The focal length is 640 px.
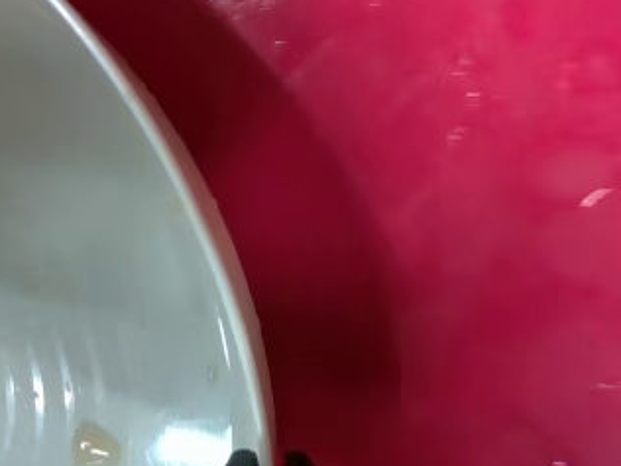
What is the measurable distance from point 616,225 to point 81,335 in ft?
0.275

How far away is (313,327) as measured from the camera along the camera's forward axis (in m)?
0.100

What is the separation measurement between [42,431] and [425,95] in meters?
0.089

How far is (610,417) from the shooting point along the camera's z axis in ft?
0.291

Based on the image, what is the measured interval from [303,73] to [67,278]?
0.171ft

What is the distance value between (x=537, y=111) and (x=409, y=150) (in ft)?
0.056

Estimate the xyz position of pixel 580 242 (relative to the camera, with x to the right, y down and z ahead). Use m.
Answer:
(0.035, 0.001, 0.086)

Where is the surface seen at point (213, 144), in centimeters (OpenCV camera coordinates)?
(-1.5, -1.4, 9.9)

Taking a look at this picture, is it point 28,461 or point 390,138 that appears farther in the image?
point 28,461

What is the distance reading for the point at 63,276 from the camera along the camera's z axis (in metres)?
0.106

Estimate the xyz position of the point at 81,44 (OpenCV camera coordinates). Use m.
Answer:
(-0.036, -0.029, 0.097)

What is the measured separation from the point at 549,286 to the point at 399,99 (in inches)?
1.27

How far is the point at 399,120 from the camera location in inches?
3.53

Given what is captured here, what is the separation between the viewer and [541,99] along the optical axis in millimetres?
84

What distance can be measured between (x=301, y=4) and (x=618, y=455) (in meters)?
0.076

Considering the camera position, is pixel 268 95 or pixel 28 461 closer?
pixel 268 95

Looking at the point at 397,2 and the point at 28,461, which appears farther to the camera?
the point at 28,461

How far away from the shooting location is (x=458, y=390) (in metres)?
0.095

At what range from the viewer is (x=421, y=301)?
94 mm

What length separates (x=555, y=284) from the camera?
0.088 m

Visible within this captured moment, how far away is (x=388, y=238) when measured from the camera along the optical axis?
9.4 centimetres
